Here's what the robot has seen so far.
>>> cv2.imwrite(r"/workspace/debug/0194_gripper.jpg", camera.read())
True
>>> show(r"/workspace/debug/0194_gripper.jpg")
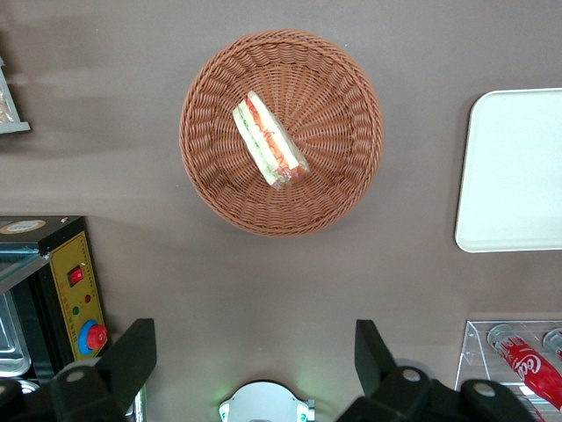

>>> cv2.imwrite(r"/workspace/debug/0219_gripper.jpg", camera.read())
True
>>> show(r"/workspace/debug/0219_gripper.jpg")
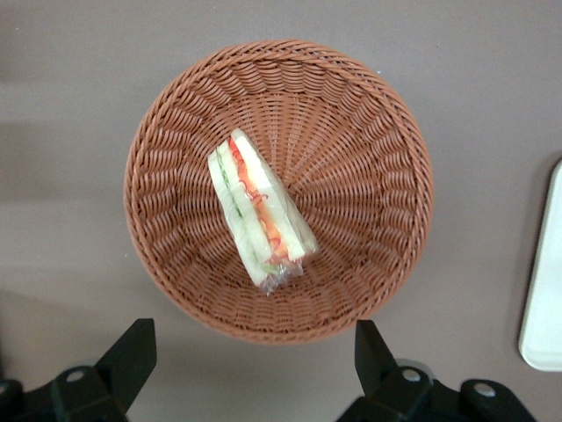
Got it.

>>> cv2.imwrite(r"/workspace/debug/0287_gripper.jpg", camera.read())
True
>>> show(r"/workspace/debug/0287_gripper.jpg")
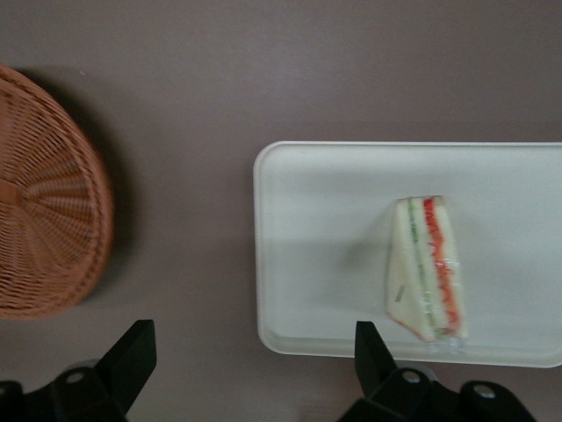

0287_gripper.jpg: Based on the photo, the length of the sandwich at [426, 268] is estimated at 14.7 centimetres.
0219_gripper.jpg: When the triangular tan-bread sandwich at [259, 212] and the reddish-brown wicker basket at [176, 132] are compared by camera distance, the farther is the reddish-brown wicker basket.
